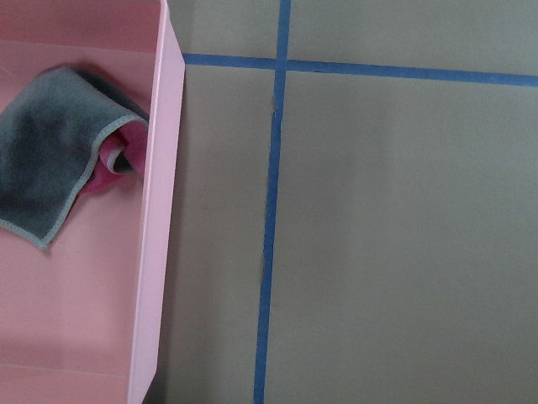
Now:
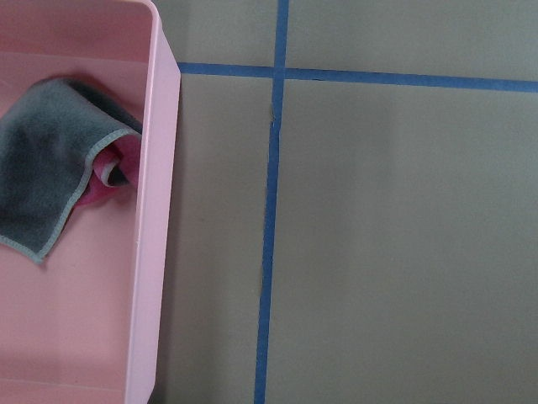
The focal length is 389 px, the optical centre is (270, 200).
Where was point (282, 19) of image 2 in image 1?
[284, 13]
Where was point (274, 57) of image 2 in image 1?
[276, 49]
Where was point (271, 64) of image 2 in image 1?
[274, 56]
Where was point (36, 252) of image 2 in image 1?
[41, 238]
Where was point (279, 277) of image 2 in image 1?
[280, 264]
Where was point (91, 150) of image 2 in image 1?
[98, 135]
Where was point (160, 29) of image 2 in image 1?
[168, 19]
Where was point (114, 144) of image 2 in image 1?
[120, 130]
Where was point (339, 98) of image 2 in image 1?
[339, 89]
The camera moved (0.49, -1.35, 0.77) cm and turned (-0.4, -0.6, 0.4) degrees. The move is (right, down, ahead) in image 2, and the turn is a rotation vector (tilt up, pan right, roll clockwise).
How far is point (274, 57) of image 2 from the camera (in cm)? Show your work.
Match in image 1: (276, 49)
Lens distortion: small
Without the rotation = (276, 49) rotated by (0.4, 0.6, -0.4) degrees = (279, 46)
Parallax in y = 46 - 57 = -11 px
Pixels from centre = 46 - 200 = -154 px
Depth = (focal length * move down - pixels from centre * move ahead) / parallax = (389 * (-1.35) - (-154) * 0.77) / (-11) = (-525.15 - (-118.58)) / (-11) = -406.57 / (-11) = 37.0 cm
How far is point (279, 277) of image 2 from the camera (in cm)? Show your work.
Match in image 1: (280, 264)
Lens distortion: small
Without the rotation = (280, 264) rotated by (0.4, 0.6, -0.4) degrees = (285, 261)
Parallax in y = 261 - 277 = -16 px
Pixels from centre = 261 - 200 = 61 px
Depth = (focal length * move down - pixels from centre * move ahead) / parallax = (389 * (-1.35) - 61 * 0.77) / (-16) = (-525.15 - 46.97) / (-16) = -572.12 / (-16) = 35.8 cm
